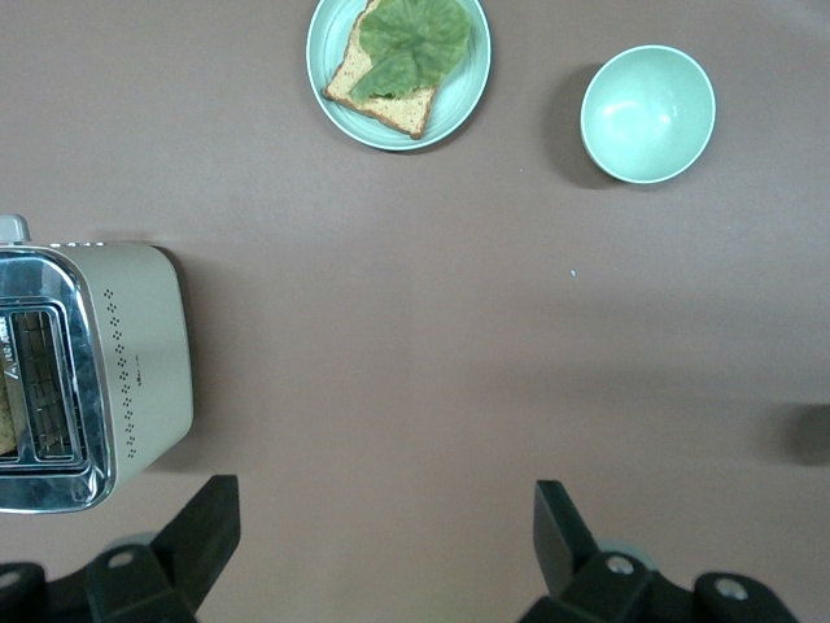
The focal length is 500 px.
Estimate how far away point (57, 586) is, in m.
0.104
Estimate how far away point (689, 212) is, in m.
0.572
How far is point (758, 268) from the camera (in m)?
0.578
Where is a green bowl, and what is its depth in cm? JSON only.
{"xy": [646, 122], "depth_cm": 54.7}
